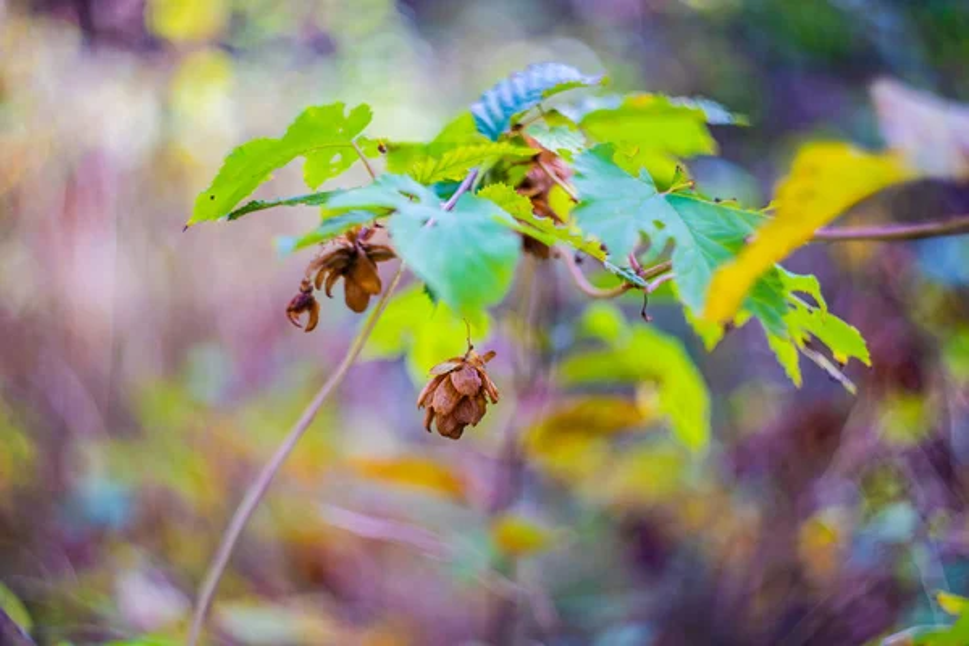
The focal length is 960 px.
(1) Farther one, the surface at column 486, row 255 or the dried hop cone at column 457, row 393?
Solution: dried hop cone at column 457, row 393
(2) does the brown seed pod at column 541, row 188 sit closer to the lens than the yellow leaf at column 803, row 213 does
Write 1 for yes and 0 for no.
Solution: 0
(3) Compare the depth of the surface at column 674, row 128 and the surface at column 604, row 180. Which is farther?
Solution: surface at column 674, row 128
(4) Which is nearest the camera out of the green leaf at column 674, row 225 and the surface at column 457, row 286?
Solution: surface at column 457, row 286
(5) What is the true 3D distance from the green leaf at column 674, row 225 to the dried hop cone at column 457, row 393, in cm? Round it. Digits only.
Solution: 9
(6) Estimate how far the yellow leaf at column 803, row 213 lies from the surface at column 604, row 180 in the physical scene. Measure in cm. Round it. Digits only.
Solution: 7
